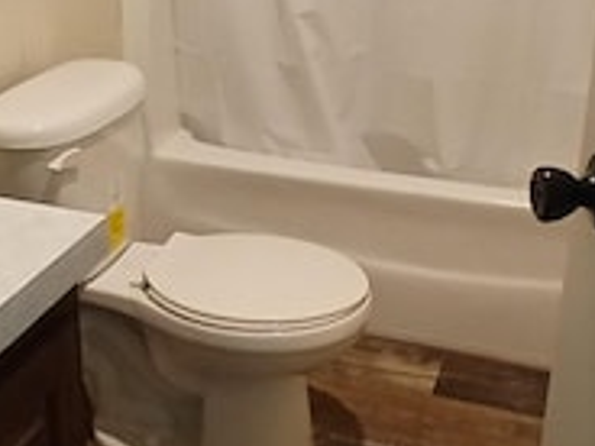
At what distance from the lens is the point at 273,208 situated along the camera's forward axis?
2514mm

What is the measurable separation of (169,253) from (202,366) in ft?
0.80

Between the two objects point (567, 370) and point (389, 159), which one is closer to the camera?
point (567, 370)

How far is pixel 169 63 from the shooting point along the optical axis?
2.51 m

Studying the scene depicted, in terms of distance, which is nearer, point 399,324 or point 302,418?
point 302,418

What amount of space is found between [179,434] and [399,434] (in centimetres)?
46

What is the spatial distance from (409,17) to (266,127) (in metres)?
0.43

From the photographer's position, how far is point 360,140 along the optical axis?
2474mm

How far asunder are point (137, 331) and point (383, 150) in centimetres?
79

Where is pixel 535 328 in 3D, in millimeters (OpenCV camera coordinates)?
(526, 234, 2419)

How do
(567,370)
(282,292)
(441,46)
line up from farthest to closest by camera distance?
(441,46) > (282,292) > (567,370)

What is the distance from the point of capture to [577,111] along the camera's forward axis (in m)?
2.29

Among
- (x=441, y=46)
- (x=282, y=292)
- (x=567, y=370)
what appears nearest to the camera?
(x=567, y=370)

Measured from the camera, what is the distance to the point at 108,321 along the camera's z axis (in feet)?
6.60

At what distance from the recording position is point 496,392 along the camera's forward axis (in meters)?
2.37

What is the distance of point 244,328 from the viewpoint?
178 cm

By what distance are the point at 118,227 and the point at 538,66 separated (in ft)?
3.19

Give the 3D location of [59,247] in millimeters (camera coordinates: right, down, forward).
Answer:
(-252, 25, 1083)

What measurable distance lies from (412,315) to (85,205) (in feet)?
3.18

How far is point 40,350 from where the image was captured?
1.08 m

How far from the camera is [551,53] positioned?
2264mm

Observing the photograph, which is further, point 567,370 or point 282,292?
point 282,292

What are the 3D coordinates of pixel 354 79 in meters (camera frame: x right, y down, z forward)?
(0.13, -0.33, 2.41)
